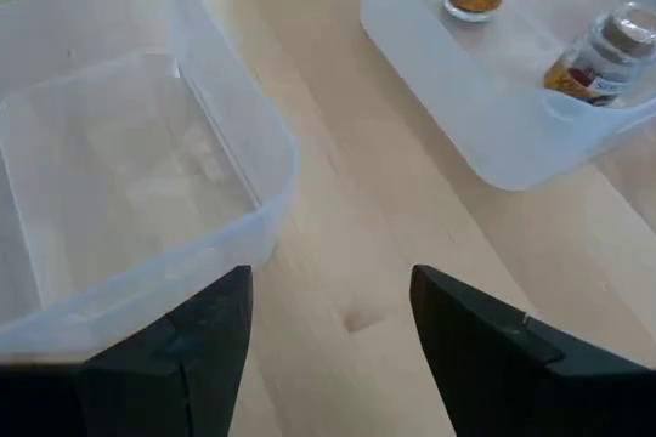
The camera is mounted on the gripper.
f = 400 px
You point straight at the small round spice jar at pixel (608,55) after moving 6.3 inches to the right and 2.6 inches up.
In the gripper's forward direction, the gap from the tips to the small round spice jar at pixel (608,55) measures 5.5 inches.
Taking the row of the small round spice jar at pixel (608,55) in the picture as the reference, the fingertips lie below it.
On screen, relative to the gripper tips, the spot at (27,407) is lower.
